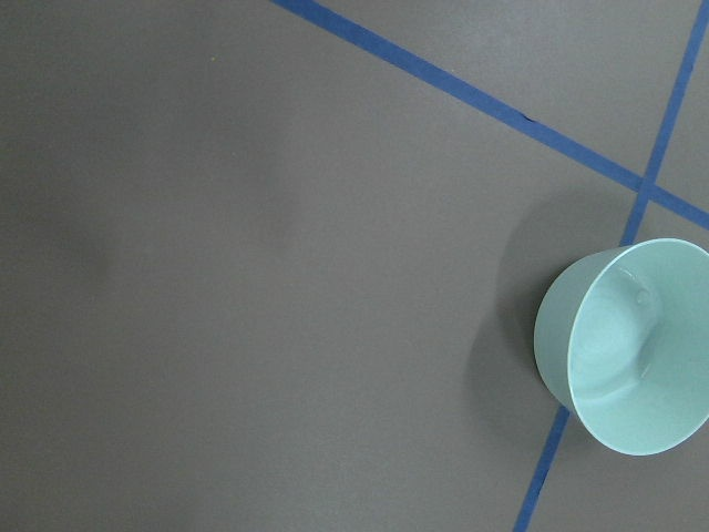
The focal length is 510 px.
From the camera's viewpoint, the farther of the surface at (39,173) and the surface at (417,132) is the surface at (417,132).
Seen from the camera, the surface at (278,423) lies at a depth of 26.8 centimeters.
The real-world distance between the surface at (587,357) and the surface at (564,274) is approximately 5.9 centimeters.
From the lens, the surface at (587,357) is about 31.6 centimeters away.
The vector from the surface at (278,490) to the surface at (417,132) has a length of 20.3 centimeters.
